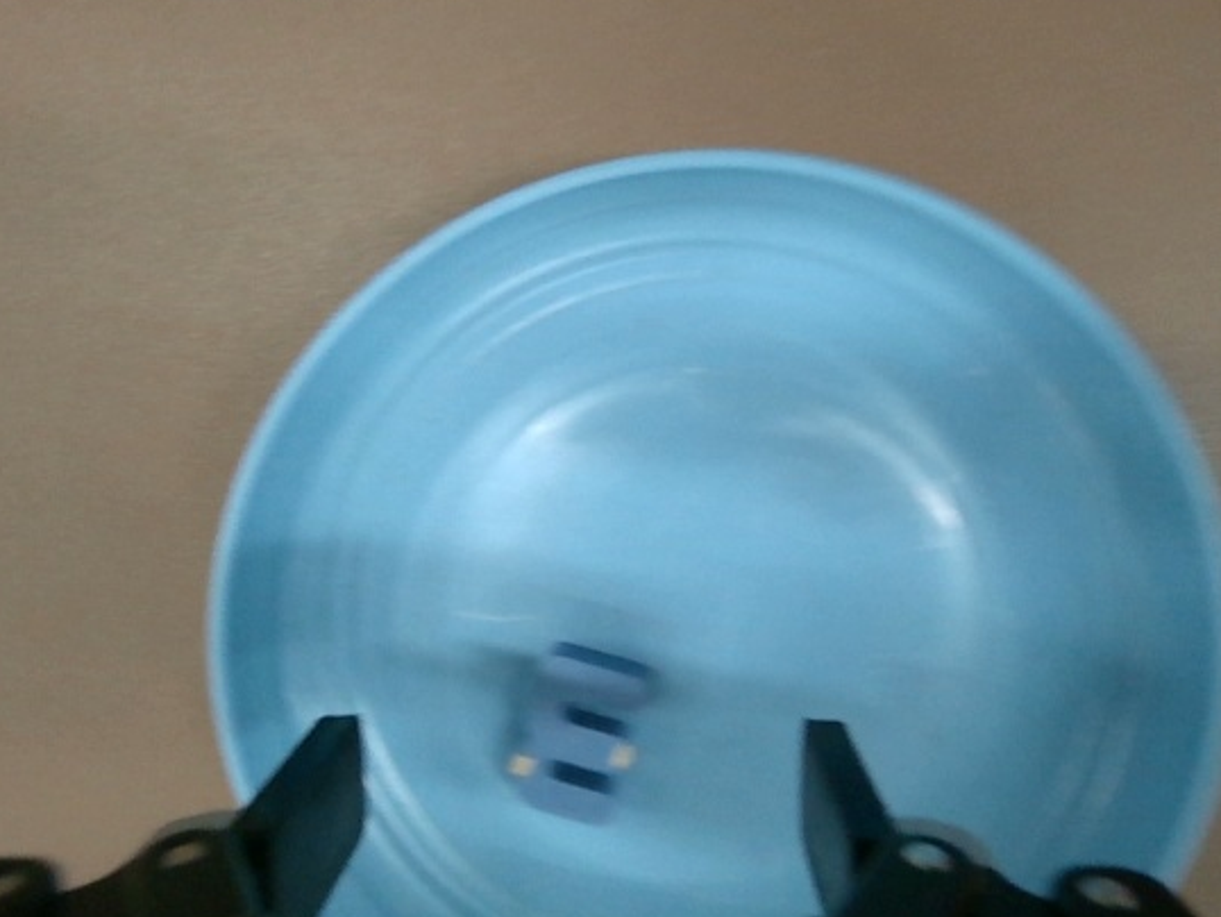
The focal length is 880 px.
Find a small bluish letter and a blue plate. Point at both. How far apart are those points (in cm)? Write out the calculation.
Small bluish letter: pixel (579, 734), depth ≈ 19.4 cm
Blue plate: pixel (811, 439), depth ≈ 18.6 cm
Gap across the image ≈ 8.2 cm
Depth gap = 19.4 − 18.6 = 0.8 cm
Total distance = √(gap across the image² + depth gap²) = √(8.2² + 0.8²) = 8.2 cm
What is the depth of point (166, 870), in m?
0.105
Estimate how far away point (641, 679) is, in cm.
19.2
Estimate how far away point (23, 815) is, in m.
0.211
